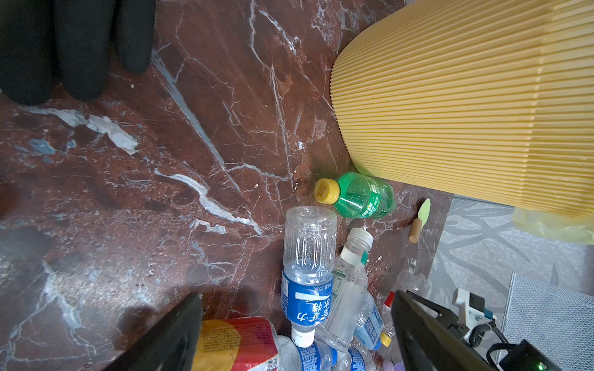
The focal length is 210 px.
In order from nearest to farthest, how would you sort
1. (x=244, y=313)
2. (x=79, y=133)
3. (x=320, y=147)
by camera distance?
(x=79, y=133)
(x=244, y=313)
(x=320, y=147)

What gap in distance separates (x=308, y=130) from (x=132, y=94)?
18.4 centimetres

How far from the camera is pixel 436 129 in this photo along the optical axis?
0.21 meters

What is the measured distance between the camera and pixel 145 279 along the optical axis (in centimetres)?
17.9

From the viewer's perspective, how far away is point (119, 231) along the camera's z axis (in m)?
0.16

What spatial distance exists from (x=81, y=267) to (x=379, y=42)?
342mm

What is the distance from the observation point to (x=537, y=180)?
0.18 m

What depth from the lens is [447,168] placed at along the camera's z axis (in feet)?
0.76

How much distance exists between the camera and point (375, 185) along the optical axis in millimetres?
297

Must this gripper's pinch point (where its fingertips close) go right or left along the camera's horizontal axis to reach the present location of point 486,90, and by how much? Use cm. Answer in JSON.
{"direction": "right", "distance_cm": 15.5}

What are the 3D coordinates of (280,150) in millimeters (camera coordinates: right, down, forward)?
(-19, -39, 252)

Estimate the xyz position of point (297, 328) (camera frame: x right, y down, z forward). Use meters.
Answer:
(0.002, 0.166, 0.257)

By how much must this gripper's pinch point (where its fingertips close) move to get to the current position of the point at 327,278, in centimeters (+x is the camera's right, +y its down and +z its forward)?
(3.8, 5.4, 15.5)

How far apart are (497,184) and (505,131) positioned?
60mm

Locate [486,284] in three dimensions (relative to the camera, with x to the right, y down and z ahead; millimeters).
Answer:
(623, 306, 679)

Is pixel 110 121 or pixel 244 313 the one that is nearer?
pixel 110 121

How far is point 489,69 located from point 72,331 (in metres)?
0.37

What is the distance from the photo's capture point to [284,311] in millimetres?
251

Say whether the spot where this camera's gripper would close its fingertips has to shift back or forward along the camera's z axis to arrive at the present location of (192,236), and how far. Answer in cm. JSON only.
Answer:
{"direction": "forward", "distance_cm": 10.5}

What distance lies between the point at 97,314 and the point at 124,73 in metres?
0.17

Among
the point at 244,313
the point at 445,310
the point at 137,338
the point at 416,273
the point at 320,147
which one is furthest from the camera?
the point at 416,273

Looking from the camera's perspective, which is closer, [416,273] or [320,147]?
[320,147]

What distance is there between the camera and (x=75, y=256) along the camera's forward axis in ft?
0.49

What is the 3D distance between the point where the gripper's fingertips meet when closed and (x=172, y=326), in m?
0.05

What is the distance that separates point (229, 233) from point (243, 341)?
0.313 ft

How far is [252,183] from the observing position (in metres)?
0.23
